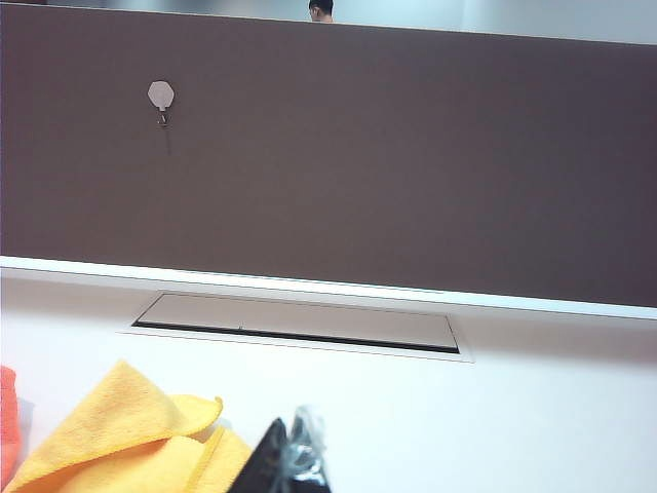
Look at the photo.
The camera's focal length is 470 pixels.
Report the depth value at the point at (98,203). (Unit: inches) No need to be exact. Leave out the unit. 24
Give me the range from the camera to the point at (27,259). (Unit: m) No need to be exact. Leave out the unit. 0.67
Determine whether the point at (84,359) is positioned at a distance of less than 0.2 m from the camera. No
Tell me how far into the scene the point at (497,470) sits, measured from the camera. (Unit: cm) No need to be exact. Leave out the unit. 36
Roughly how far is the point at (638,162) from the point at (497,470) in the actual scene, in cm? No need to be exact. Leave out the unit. 42
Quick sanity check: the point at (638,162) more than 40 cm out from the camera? Yes
